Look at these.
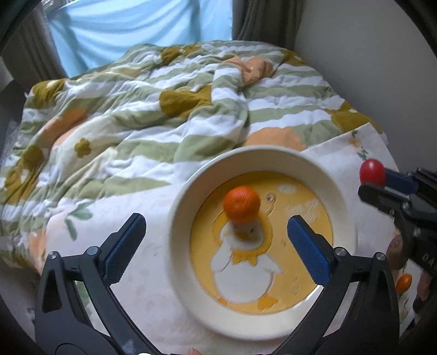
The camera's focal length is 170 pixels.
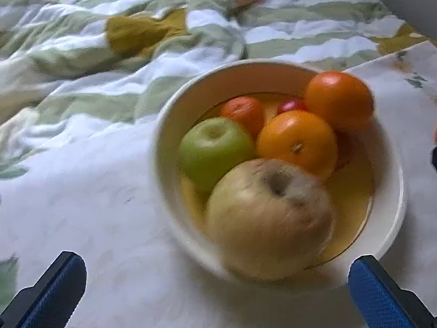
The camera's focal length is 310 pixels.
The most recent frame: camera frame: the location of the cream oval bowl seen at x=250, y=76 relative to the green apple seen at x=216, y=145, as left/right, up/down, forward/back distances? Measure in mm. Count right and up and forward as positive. (+30, +67, +73)
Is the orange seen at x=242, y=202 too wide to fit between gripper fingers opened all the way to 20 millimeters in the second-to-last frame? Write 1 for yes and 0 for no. 1
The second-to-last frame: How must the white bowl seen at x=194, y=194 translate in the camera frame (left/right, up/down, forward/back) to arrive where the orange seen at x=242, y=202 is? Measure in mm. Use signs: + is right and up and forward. (+44, -6, -14)
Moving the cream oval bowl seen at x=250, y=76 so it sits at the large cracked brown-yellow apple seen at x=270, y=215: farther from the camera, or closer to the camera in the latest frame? closer
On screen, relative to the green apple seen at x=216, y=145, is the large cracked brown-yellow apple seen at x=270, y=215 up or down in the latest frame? down
